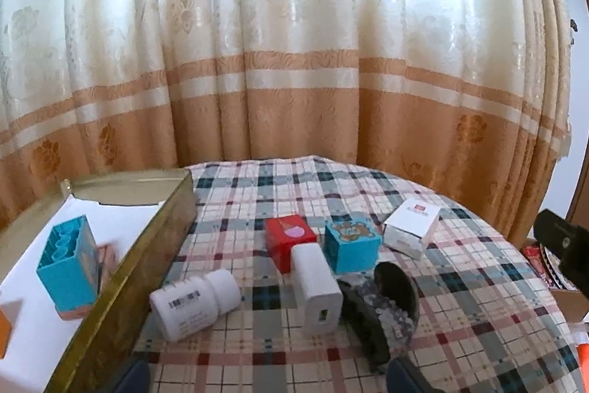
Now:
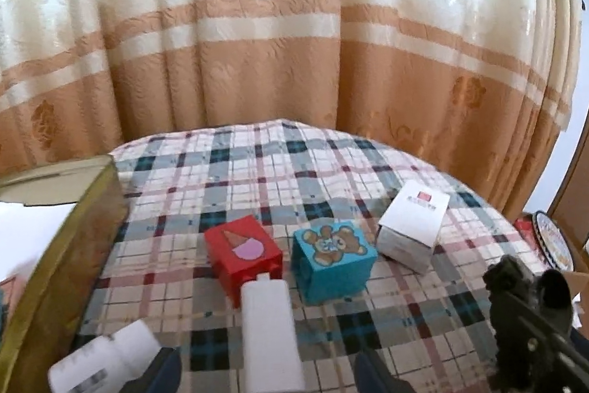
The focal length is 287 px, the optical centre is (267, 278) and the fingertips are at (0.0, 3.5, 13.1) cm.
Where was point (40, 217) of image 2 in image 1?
[116, 213]
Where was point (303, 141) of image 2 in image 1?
[330, 172]
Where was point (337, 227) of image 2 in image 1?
[354, 222]
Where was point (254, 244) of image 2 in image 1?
[298, 229]
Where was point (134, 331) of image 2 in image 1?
[219, 273]
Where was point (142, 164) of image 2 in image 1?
[202, 183]
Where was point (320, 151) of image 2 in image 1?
[343, 179]
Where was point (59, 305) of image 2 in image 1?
[153, 262]
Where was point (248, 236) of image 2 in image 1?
[294, 225]
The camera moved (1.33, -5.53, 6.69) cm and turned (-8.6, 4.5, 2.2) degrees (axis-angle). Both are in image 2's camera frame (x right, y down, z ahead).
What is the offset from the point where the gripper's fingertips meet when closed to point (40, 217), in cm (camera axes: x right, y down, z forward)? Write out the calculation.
Match in image 1: (116, 213)
Lens distortion: too large to triangulate
Depth ≈ 20.8 cm
Right of the camera ≈ -21.8 cm
Down from the camera ≈ -5.8 cm
Offset = (right, down, depth) − fingertips = (-21.8, -5.8, 20.8) − (0.0, 3.5, 13.1) = (-21.8, -9.3, 7.7) cm
If I closed now, would that point be between the fingertips? no
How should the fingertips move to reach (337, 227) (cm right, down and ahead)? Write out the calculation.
Match in image 1: (354, 222)
Lens distortion: small
Without the rotation = (354, 222) rotated by (8.6, -4.5, -2.2) degrees = (330, 174)
Disparity in y = 174 − 227 = -53 px
Pixels from centre = 174 − 278 = -104 px
Depth = (focal length × move down − pixels from centre × move ahead) / disparity = (287 × (-5.53) − (-104) × 6.69) / (-53) = (-1587.11 − (-695.76)) / (-53) = -891.35 / (-53) = 16.8 cm
Right of the camera ≈ 4.3 cm
Down from the camera ≈ -3.1 cm
Offset = (right, down, depth) − fingertips = (4.3, -3.1, 16.8) − (0.0, 3.5, 13.1) = (4.3, -6.6, 3.7) cm
If I closed now, would that point be between the fingertips? no
